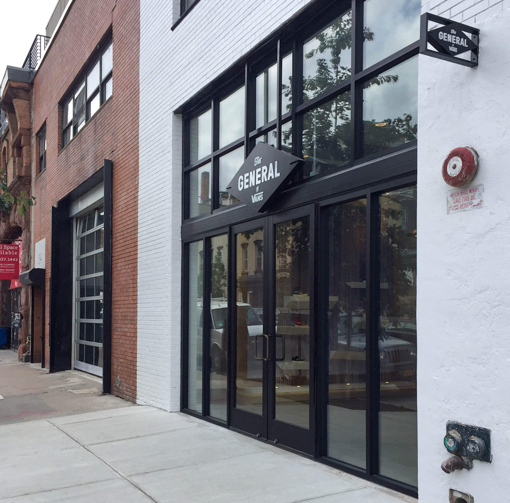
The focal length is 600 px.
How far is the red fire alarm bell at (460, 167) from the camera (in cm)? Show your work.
Endpoints: (460, 147), (460, 187)
Physical size ≈ 27.8 cm
Apparent size = 187 - 147 = 40 px
Distance = focal length · physical size / apparent size = 600 · 27.8 / 40 = 417.0 cm
